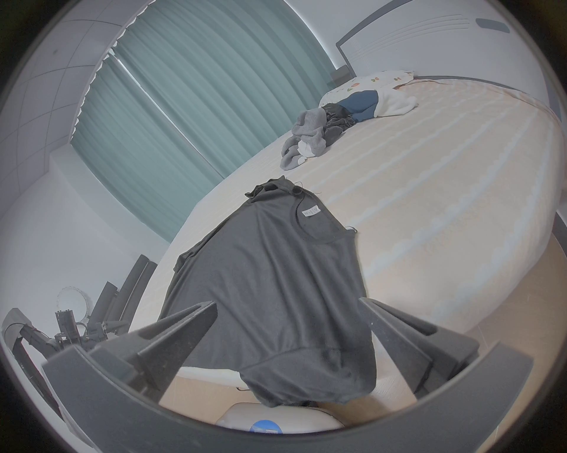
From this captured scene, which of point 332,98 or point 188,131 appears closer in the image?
point 332,98

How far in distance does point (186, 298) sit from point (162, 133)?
190.1 cm

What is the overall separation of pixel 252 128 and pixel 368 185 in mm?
1573

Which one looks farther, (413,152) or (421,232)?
(413,152)

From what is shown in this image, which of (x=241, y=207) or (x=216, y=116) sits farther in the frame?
(x=216, y=116)

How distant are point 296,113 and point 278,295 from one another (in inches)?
66.71

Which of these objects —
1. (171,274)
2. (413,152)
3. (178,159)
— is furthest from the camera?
(178,159)

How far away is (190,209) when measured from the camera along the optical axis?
193.5 centimetres

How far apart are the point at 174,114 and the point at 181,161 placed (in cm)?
54.0

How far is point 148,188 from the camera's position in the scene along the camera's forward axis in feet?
5.403

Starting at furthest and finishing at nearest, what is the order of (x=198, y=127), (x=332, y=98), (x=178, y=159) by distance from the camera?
(x=178, y=159), (x=198, y=127), (x=332, y=98)

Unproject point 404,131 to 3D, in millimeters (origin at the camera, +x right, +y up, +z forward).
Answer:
(290, 227, 268)

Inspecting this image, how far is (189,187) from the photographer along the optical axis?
1737 millimetres

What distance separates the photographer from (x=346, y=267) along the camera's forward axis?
0.168 metres

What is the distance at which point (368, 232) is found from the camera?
18.4cm

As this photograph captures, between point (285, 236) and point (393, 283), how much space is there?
185 millimetres

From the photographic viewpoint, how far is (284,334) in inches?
6.12

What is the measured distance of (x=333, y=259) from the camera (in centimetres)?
18.5

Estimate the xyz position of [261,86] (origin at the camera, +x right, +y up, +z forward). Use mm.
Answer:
(-209, 1356, 1148)

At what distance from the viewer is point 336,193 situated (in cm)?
27.5

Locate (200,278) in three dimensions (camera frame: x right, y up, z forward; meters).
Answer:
(-0.220, -0.139, 0.366)

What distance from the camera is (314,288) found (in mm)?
175

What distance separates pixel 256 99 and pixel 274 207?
1.501m
